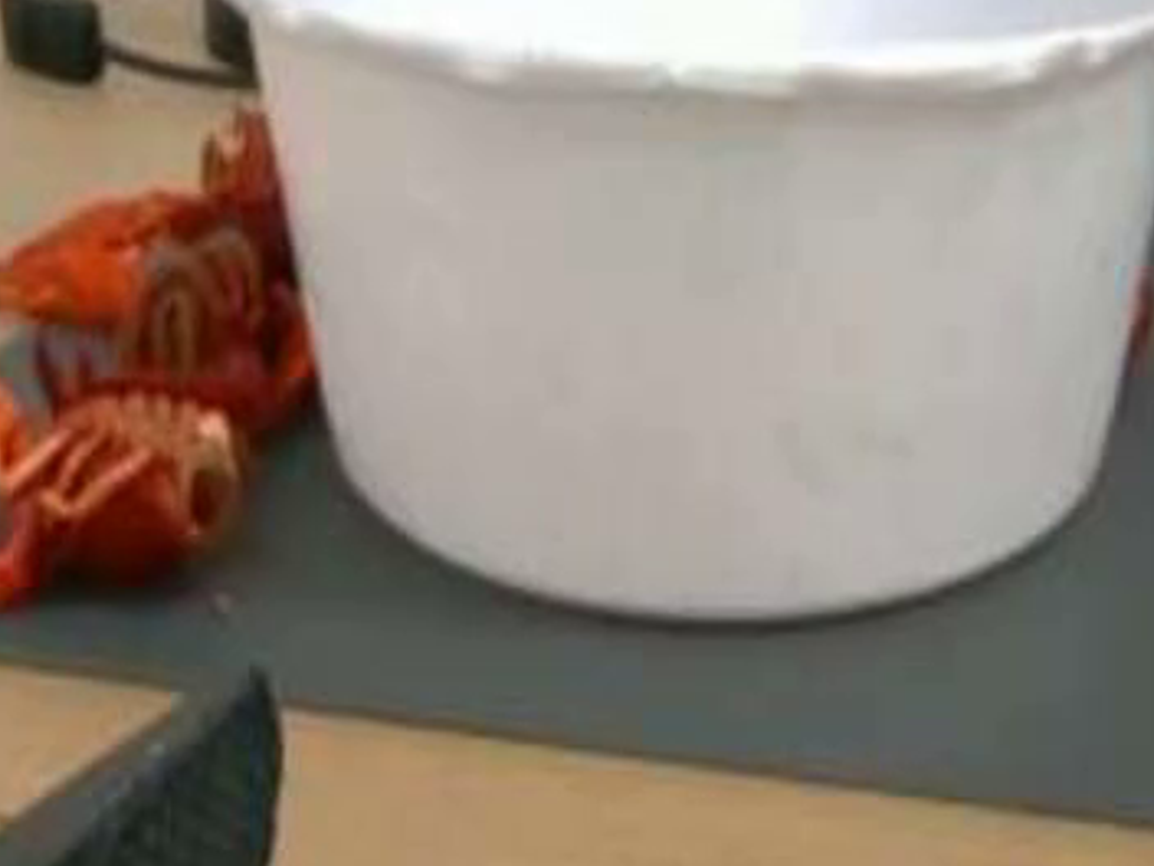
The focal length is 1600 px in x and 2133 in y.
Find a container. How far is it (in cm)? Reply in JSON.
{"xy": [729, 175], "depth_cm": 26.8}
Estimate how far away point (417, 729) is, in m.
0.29
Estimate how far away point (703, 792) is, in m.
0.28
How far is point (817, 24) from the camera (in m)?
0.46
